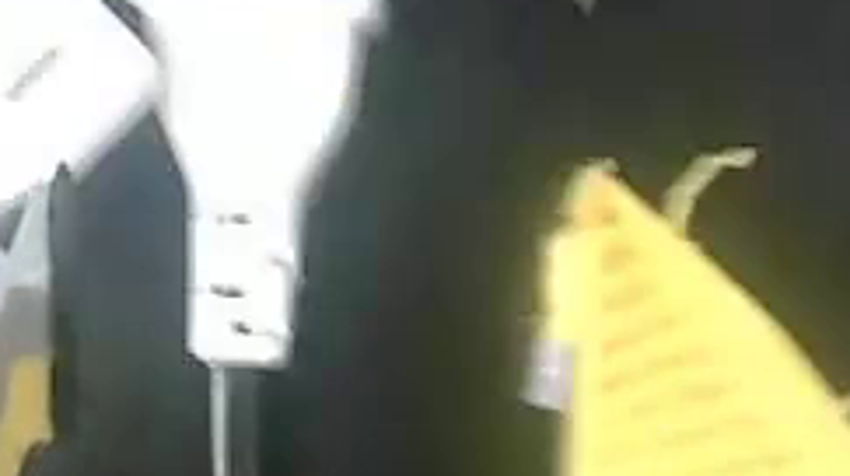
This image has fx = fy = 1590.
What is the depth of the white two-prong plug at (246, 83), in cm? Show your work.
True span: about 2.2 cm
Edges: (162, 99), (362, 62)
Span in pixels = sqrt((362 - 162)^2 + (99 - 62)^2) = 203 px
Depth = focal length * true span / span in pixels = 1590 * 2.2 / 203 = 17.2 cm
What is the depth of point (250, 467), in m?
0.170
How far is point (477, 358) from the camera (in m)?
0.172
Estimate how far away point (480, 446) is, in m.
0.171
